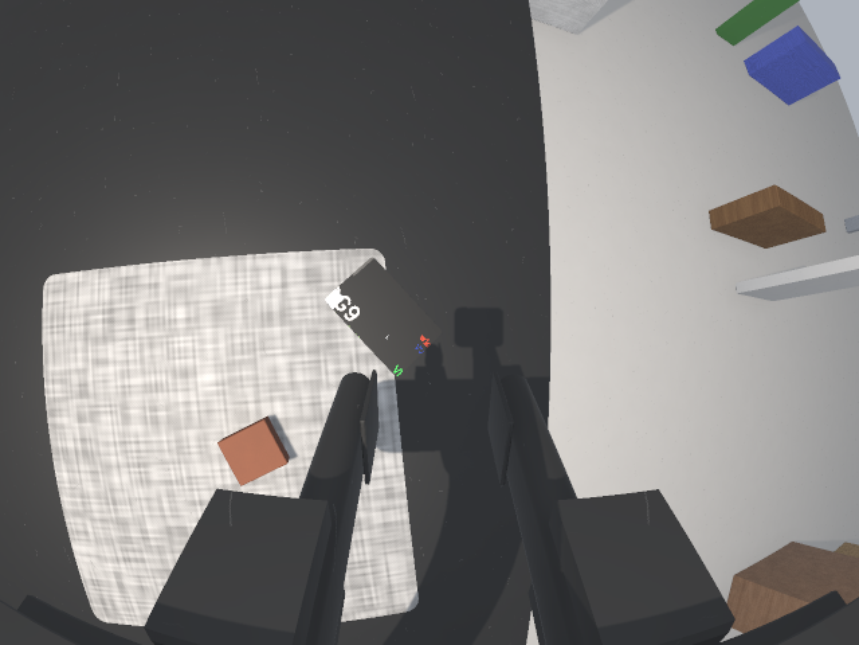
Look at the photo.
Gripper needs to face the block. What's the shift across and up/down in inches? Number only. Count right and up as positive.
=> (-5.0, -5.1)
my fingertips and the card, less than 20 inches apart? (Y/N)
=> Y.
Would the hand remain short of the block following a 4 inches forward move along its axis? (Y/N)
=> Y.
